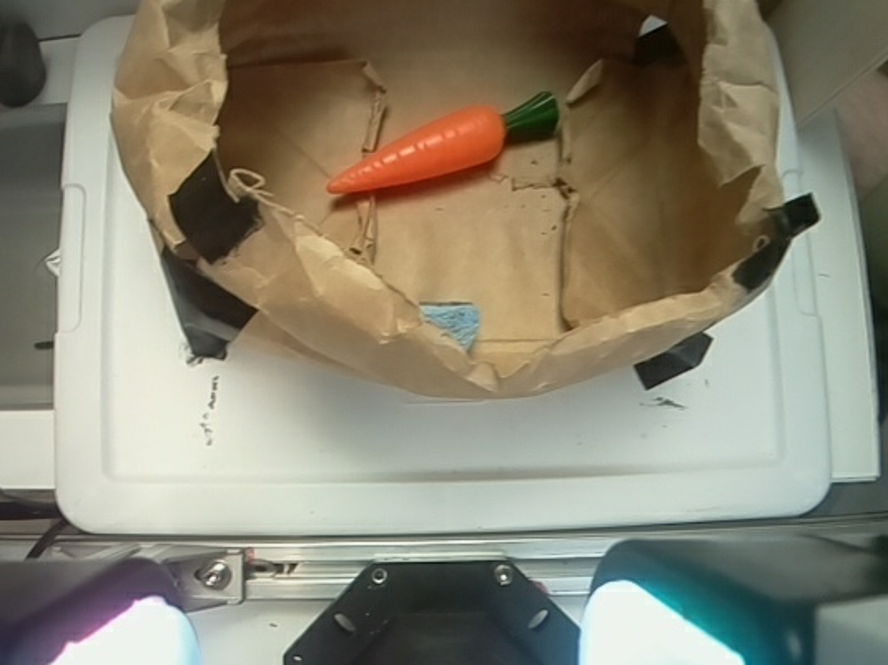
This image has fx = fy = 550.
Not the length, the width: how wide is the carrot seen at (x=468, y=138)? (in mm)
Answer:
Approx. 26 millimeters
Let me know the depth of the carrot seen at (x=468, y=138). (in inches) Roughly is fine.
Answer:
Approx. 11 inches
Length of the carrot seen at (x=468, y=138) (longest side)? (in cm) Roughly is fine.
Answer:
Approx. 12 centimeters
